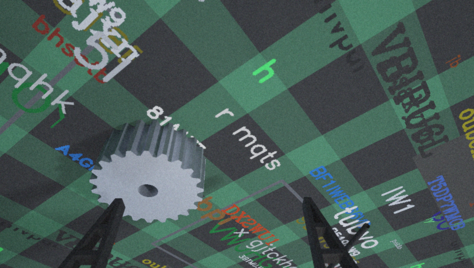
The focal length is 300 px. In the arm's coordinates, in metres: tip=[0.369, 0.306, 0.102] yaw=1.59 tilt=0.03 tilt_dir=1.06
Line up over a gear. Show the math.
Gear: at (151, 165)
Going straight down, the gripper lands at: (215, 154)
Gap right in the picture ≈ -0.025 m
Gap up in the picture ≈ 0.014 m (measured in the arm's xy plane; from this camera angle, the point appears below the landing spot)
Picture right, in the arm's axes = (cos(yaw), sin(yaw)) = (cos(1.59), sin(1.59)) = (-0.019, 1.000)
Picture up, in the arm's axes = (-sin(yaw), cos(yaw)) = (-1.000, -0.019)
Move = gap right * picture right + gap up * picture up = -0.025 * (-0.019, 1.000) + 0.014 * (-1.000, -0.019) = (-0.014, -0.025) m
Target = tip + move = (0.369, 0.306) + (-0.014, -0.025) = (0.355, 0.281) m
Distance to move = sqrt((-0.014)^2 + (-0.025)^2) = 0.029 m
Lined up to begin with (within 0.02 m)? 0.029 >= 0.02, so no
